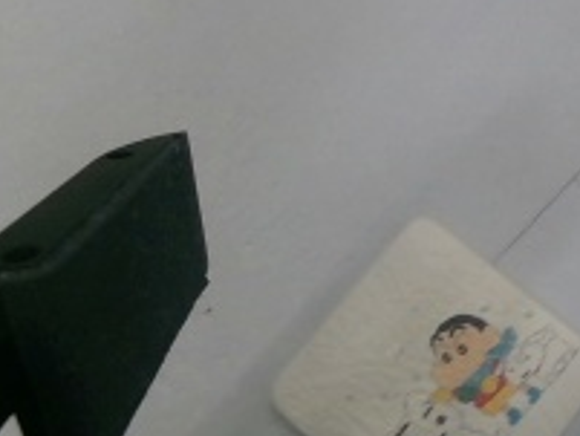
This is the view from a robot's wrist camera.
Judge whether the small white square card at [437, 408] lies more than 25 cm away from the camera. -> no
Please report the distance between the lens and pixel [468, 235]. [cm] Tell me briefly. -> The estimated depth of pixel [468, 235] from the camera is 15.0 cm.
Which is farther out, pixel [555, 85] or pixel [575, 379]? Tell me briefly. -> Between pixel [555, 85] and pixel [575, 379], the greater distance from the camera belongs to pixel [555, 85].
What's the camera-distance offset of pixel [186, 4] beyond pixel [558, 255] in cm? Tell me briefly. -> The range offset of pixel [186, 4] beyond pixel [558, 255] is 3.8 cm.
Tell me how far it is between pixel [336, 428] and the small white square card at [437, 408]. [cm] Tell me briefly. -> Pixel [336, 428] and the small white square card at [437, 408] sit about 2.3 cm from each other.
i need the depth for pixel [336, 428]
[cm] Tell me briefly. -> Along the camera's viewing axis, pixel [336, 428] is 14.1 cm out.
